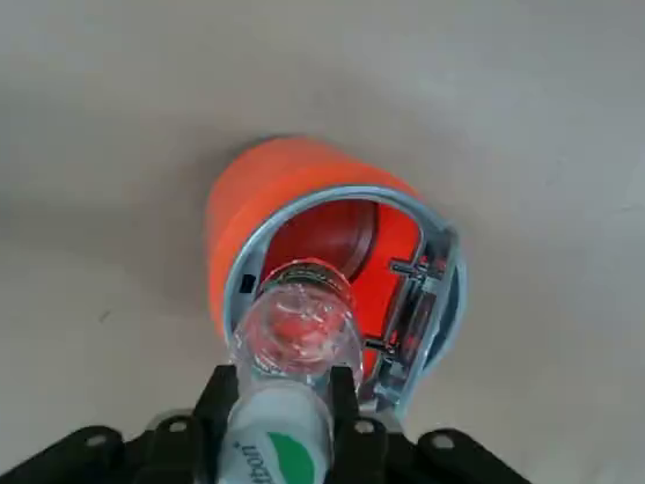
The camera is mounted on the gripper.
**Question:** the bottle near (292,342) or the point at (116,309) nearer to camera
**Answer:** The bottle near (292,342)

**Question:** Not the pixel distance, the real one: how far is the bottle near (292,342) from the point at (46,15)? Roughly is fine.
**Answer:** 15 inches

**Question:** Estimate the distance between the camera and the point at (285,361). Roughly is fine.
**Answer:** 7 inches

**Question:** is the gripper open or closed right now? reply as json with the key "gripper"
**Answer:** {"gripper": "closed around a bottle"}

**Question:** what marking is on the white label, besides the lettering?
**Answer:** a green rounded shape

**Question:** Which is closer to the camera if you compare the point at (437,440) and the point at (577,39)?
**Answer:** The point at (437,440)

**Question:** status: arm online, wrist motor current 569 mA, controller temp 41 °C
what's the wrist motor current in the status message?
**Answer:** 569 mA

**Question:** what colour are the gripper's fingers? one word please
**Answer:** black

